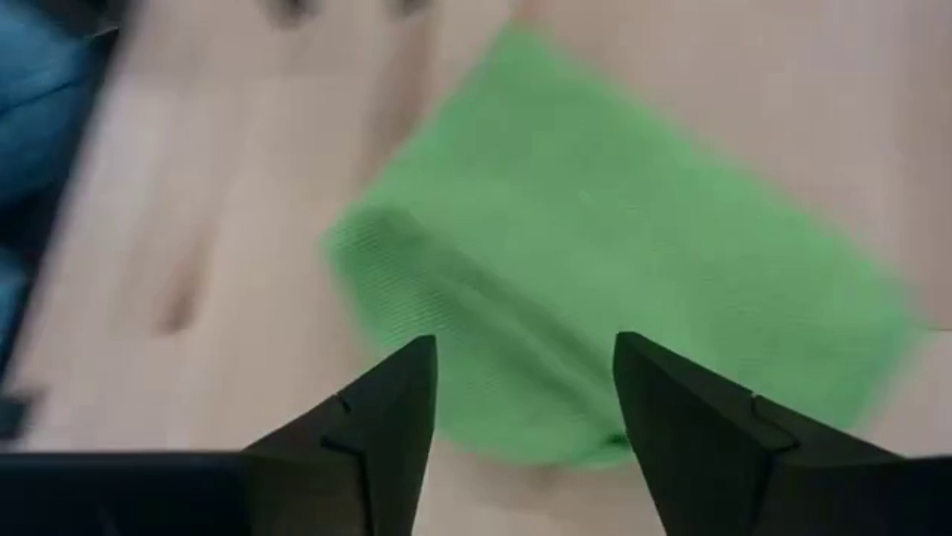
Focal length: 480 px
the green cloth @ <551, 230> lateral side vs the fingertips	right
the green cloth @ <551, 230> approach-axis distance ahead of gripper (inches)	3.6
